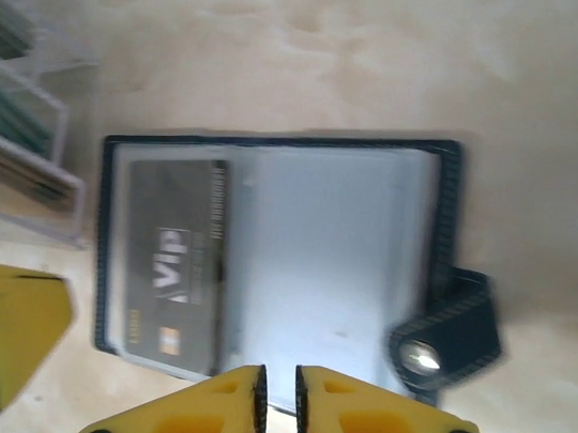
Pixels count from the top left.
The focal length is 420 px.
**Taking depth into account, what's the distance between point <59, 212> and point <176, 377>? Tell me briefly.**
Around 10.0 centimetres.

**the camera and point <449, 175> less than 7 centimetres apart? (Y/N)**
N

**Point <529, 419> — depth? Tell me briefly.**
It's 12.8 centimetres away.

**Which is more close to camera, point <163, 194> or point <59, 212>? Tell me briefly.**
Closer: point <163, 194>

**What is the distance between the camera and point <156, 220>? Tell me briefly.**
About 17.7 centimetres.

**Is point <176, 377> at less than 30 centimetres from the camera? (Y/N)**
Y

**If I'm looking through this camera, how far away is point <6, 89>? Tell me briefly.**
Looks like 17.2 centimetres.

